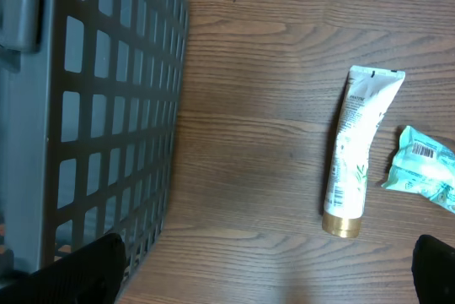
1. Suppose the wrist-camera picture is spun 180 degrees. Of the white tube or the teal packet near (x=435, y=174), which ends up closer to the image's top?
the teal packet
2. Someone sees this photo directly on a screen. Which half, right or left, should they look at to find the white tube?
right
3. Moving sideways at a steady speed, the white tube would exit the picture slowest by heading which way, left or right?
left
